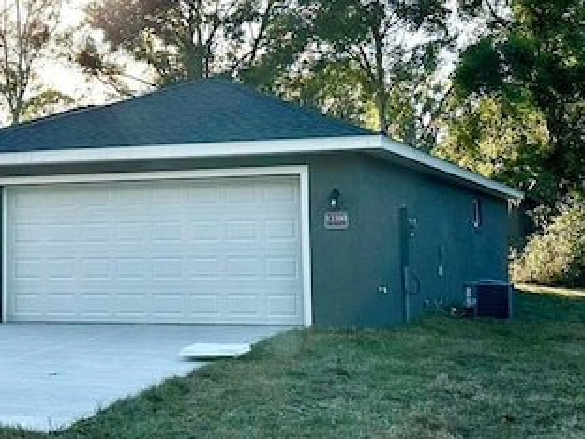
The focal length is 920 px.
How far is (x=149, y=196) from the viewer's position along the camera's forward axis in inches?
465

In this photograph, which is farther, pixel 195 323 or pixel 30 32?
pixel 30 32

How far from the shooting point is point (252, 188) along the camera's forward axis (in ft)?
37.7

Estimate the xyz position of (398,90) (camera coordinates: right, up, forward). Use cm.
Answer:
(341, 419, 3038)

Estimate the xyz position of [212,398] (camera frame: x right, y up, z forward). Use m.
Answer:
(-0.57, -1.27, 6.65)

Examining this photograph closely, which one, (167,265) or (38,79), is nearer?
(167,265)

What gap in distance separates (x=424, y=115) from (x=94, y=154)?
2211cm

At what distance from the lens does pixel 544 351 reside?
1000 centimetres

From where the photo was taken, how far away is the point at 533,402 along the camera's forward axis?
275 inches

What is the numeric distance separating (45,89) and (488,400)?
27.9 meters

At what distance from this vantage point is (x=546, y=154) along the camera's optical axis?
84.6ft

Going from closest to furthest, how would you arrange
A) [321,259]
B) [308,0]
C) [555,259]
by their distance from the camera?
[321,259]
[555,259]
[308,0]

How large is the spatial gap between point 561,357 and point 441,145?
70.1ft

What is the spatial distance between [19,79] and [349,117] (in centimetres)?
1216

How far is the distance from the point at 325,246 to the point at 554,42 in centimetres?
1695

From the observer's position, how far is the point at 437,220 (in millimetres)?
14872

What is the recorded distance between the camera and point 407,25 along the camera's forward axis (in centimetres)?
2893

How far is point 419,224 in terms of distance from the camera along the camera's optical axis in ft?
44.7

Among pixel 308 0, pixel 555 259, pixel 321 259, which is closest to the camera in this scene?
pixel 321 259

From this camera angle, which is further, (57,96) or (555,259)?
(57,96)

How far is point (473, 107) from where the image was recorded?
27458mm

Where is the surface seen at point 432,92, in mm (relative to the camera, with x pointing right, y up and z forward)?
(4612, 4239, 31252)

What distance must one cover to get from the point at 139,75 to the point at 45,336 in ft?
72.2
